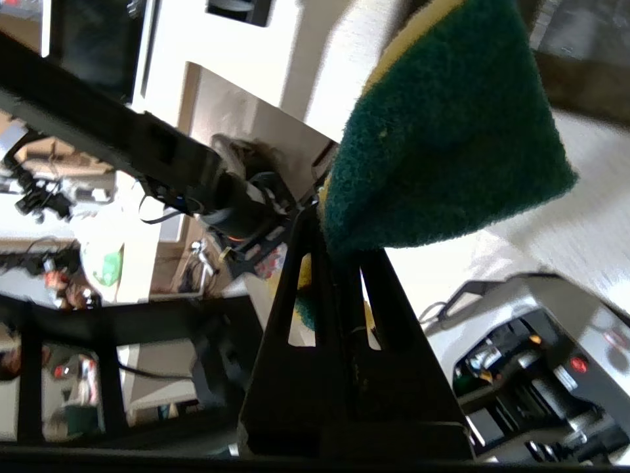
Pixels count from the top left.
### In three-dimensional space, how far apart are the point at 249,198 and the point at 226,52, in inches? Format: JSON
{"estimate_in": 14.8}

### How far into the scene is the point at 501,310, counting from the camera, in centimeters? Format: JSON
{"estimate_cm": 100.4}

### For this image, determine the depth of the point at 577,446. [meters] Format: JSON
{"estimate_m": 0.925}

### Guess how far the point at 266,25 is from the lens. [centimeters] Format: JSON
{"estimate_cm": 68.7}

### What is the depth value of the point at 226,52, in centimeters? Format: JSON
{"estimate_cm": 81.6}

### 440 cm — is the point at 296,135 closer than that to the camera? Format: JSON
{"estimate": true}

